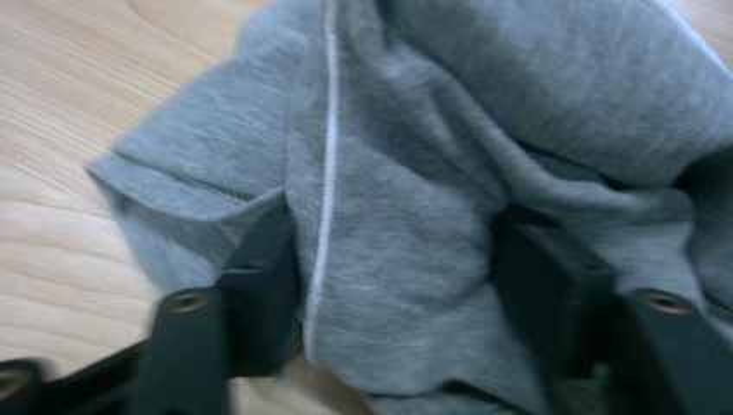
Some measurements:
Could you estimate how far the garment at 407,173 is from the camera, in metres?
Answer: Roughly 0.091 m from the viewpoint.
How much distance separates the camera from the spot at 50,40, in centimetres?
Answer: About 16.1 cm from the camera.
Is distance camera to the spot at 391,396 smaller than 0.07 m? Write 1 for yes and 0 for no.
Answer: 0
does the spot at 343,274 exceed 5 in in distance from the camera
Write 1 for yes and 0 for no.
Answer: 0
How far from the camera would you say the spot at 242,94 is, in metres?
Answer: Looks like 0.116 m.
